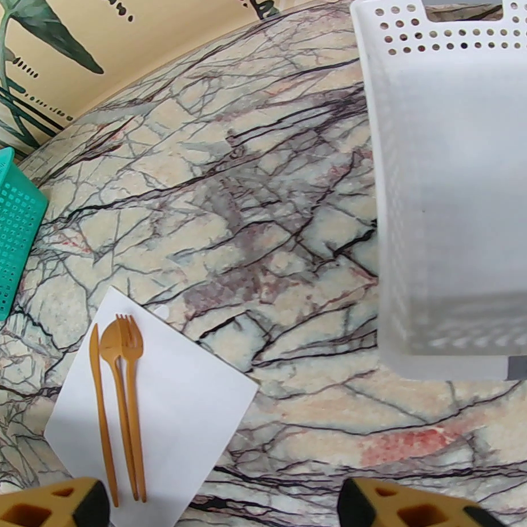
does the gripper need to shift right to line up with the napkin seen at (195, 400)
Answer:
no
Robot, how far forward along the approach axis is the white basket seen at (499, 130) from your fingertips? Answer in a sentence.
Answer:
Depth-wise, along the approach, the white basket seen at (499, 130) lies in front of the fingers by 7.8in.
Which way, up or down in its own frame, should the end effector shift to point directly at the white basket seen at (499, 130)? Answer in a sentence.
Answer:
In the gripper's frame, pointing straight at the white basket seen at (499, 130) requires the gripper to move up.
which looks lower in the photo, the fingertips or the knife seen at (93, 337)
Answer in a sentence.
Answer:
The fingertips are lower in the photo.
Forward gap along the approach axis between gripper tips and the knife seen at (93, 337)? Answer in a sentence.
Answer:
The knife seen at (93, 337) lies ahead of the gripper tips, along the gripper axis, by 9.9in.
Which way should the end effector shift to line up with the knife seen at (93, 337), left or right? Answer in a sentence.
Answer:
Aligning the TCP with the knife seen at (93, 337) requires a shift to the left.
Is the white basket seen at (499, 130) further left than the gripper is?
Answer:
no
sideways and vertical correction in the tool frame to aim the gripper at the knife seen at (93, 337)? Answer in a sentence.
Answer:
Aligning the claw with the knife seen at (93, 337) in the gripper frame takes 5.5in left and 5.5in down.
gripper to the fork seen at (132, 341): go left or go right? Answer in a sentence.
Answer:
With the gripper as reference, the fork seen at (132, 341) sits to the left.
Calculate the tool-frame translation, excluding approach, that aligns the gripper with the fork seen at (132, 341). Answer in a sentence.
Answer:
The in-plane displacement from the gripper axis to the fork seen at (132, 341) amounts to 3.5in left and 4.7in down.
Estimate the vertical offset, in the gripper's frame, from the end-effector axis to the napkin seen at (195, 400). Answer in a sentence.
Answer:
The up/down move of the end effector in its own frame that lines it up with the napkin seen at (195, 400) is 5.4in down.
